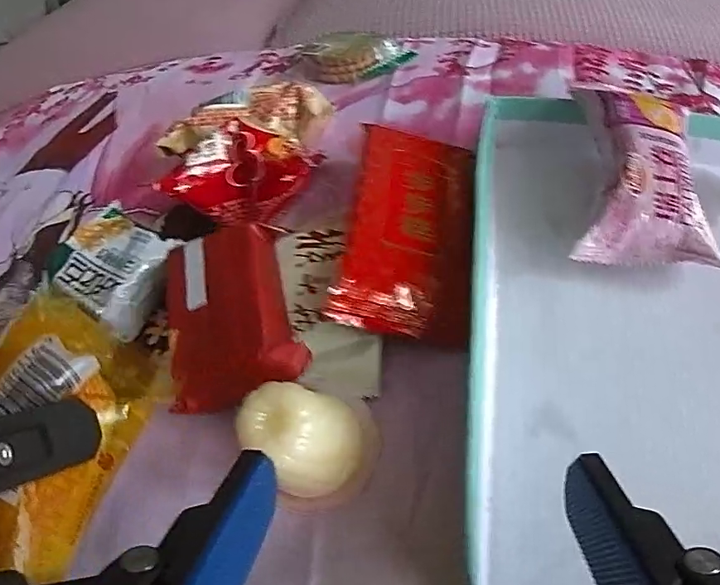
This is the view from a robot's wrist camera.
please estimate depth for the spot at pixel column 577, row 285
I'd estimate 0.190 m.

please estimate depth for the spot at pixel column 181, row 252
I'd estimate 0.193 m.

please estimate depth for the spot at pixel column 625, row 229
I'd estimate 0.174 m.

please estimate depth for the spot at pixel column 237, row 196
I'd estimate 0.228 m.

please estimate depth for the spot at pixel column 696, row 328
I'd estimate 0.167 m.

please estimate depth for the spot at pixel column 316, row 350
I'd estimate 0.184 m.

